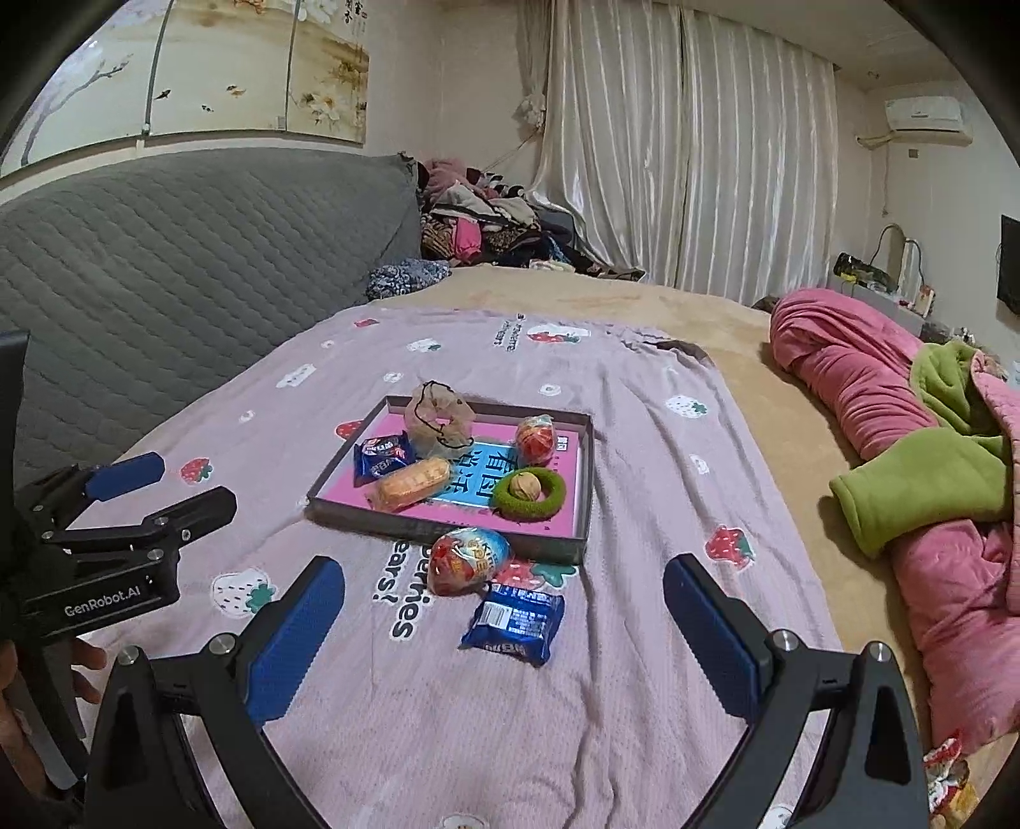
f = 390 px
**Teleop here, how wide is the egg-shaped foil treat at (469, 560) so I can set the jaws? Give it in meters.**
0.069 meters

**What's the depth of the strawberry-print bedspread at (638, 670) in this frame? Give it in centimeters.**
25.6 centimeters

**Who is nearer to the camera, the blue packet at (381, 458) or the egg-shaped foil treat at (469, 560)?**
the egg-shaped foil treat

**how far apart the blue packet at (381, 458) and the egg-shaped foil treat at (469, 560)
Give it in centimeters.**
20.0 centimeters

